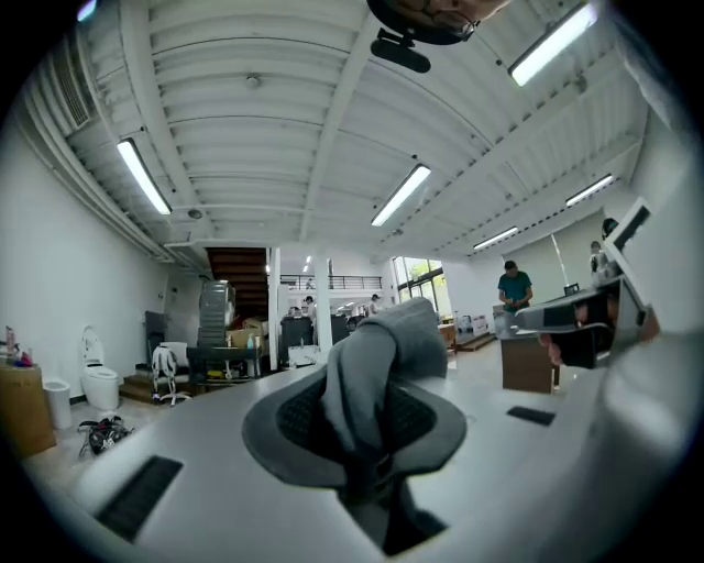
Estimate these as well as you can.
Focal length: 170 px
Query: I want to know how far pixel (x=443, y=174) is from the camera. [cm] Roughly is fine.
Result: 203 centimeters
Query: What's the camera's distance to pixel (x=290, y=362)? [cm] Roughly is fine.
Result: 221 centimeters
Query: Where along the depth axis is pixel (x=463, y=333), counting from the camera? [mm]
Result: 5420 millimeters
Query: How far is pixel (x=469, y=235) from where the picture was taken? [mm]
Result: 3933 millimeters
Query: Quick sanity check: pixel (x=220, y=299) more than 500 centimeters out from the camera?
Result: No
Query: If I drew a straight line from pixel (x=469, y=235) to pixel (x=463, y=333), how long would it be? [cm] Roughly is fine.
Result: 366 centimeters
